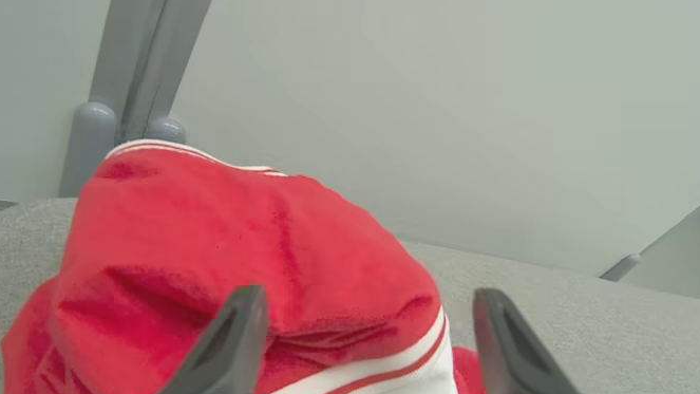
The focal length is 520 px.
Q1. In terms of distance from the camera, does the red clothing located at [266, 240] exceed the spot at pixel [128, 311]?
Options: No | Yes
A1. Yes

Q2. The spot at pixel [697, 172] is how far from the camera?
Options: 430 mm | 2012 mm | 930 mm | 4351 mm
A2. 930 mm

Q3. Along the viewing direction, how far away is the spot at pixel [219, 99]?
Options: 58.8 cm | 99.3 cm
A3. 58.8 cm

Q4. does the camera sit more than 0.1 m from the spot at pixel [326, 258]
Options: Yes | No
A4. Yes

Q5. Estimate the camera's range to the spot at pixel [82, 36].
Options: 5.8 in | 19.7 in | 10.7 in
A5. 19.7 in

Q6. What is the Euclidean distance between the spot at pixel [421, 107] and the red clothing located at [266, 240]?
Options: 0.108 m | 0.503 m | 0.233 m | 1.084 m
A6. 0.503 m

